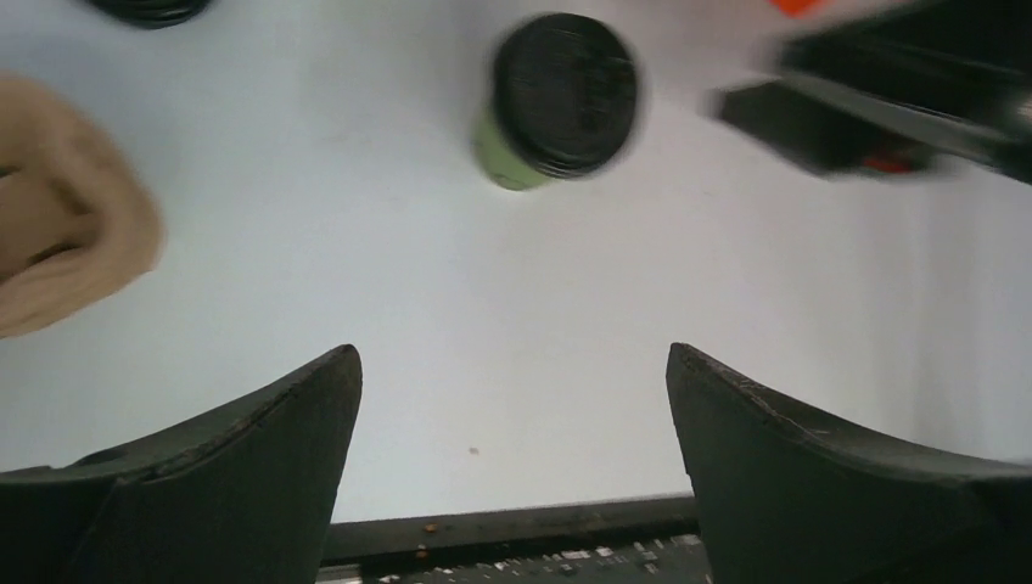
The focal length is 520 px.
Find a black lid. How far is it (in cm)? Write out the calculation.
Position in the image: (564, 66)
Edge pixels: (494, 93), (637, 98)
Apparent size = sqrt((637 - 494)^2 + (98 - 93)^2) = 143 px
True size: about 7.9 cm
Distance from the camera = focal length * true size / apparent size = 520 * 7.9 / 143 = 28.7 cm
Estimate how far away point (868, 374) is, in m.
0.490
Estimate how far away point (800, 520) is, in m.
0.080
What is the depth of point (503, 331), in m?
0.379
